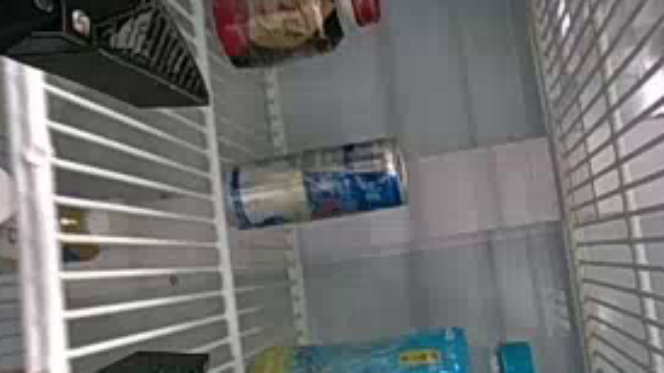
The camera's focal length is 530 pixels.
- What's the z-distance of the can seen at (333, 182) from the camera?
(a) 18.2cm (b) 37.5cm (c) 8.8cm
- (b)
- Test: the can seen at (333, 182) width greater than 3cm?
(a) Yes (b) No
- (a)
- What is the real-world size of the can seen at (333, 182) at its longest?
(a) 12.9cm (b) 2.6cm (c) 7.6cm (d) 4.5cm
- (a)
